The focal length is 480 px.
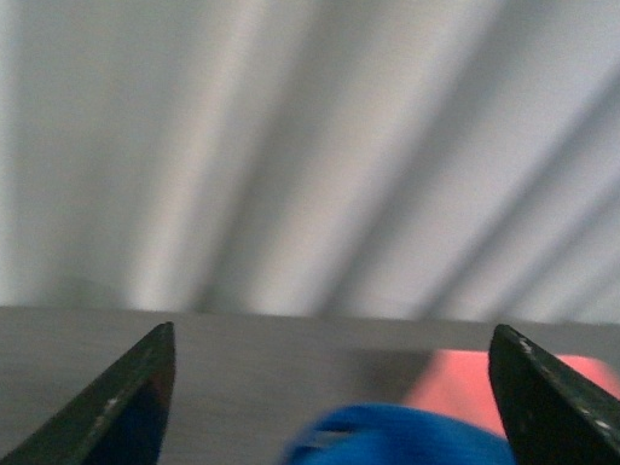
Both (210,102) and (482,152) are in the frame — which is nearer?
(210,102)

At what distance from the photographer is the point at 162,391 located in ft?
0.294

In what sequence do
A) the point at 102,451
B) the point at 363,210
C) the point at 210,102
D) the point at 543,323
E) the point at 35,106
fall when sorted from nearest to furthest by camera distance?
1. the point at 102,451
2. the point at 35,106
3. the point at 210,102
4. the point at 363,210
5. the point at 543,323

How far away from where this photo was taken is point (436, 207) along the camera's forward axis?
539mm

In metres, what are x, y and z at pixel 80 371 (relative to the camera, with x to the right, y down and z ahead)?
(-0.203, 0.123, 0.413)

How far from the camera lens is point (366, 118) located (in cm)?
42.4

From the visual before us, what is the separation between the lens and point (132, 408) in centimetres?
7.6

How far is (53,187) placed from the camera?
1.268 ft

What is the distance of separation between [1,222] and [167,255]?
0.473ft

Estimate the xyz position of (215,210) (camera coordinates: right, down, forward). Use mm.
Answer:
(-88, -20, 448)

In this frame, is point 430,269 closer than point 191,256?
No

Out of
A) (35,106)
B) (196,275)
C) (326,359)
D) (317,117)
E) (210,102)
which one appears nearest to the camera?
(35,106)

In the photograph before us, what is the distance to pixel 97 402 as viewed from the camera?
0.236ft

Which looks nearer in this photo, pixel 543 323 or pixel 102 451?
pixel 102 451

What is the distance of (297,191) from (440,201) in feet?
0.533

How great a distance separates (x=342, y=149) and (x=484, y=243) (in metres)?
0.250

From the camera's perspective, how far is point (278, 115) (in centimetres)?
40.9

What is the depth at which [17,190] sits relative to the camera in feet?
1.194

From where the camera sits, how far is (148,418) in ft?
0.272

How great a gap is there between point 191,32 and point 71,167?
147 millimetres

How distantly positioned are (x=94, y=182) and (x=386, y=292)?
38.1 centimetres

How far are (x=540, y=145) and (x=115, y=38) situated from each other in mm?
407

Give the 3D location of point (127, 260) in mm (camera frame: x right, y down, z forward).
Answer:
(-186, 28, 481)
